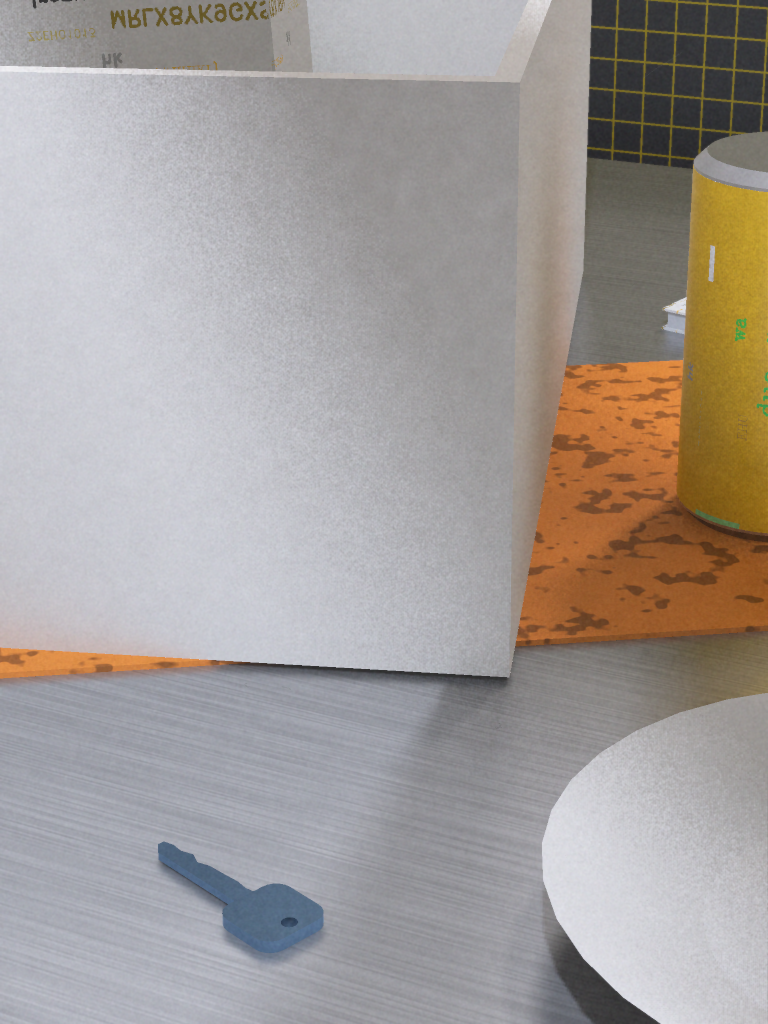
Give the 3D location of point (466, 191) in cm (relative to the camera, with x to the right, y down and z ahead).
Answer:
(2.1, -8.3, 54.3)

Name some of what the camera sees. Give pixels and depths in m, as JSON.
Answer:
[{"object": "key", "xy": [248, 910], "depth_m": 0.489}]

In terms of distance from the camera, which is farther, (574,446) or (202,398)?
(574,446)

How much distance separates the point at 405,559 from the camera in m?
0.587

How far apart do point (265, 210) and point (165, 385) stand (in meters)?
0.058

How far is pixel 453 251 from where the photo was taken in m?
0.550

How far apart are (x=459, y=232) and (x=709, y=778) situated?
155mm

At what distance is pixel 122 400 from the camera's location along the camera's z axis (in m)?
0.580

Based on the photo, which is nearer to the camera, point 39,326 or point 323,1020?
point 323,1020

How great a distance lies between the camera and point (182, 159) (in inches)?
21.65

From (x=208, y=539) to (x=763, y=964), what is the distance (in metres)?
0.207

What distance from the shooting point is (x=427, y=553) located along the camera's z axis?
58.5 cm

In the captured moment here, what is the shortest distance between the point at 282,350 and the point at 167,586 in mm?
81

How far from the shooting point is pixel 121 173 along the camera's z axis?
554mm

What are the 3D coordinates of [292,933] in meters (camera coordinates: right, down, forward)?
(-0.021, 0.097, 0.480)

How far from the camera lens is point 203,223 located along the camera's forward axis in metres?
0.556

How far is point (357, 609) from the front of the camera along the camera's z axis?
23.44 inches
